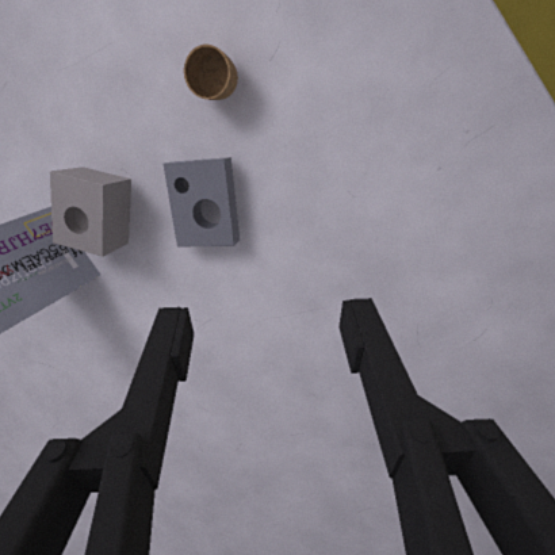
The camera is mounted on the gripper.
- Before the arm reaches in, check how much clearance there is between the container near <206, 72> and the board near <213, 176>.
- 43 millimetres
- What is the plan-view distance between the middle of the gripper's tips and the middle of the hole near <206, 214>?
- 87 millimetres
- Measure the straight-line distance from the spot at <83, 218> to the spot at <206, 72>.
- 164 millimetres
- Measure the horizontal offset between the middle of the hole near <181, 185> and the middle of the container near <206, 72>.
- 87 millimetres
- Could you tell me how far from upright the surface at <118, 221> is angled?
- 0°
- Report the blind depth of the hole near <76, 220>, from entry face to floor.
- 11 millimetres
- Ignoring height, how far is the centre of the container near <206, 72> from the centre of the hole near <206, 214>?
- 105 millimetres
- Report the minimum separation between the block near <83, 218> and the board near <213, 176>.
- 43 millimetres
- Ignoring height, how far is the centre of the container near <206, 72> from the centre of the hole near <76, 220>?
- 164 millimetres
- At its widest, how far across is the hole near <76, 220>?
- 24 millimetres
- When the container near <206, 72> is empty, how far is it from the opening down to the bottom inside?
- 21 millimetres
